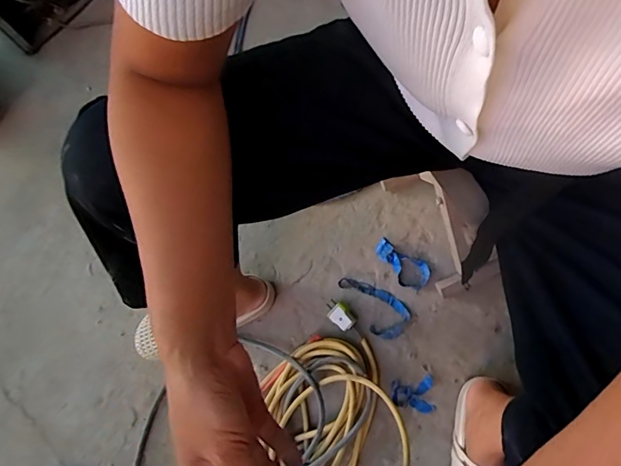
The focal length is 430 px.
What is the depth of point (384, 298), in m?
0.784
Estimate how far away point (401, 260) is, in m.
0.804
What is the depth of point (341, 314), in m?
0.761
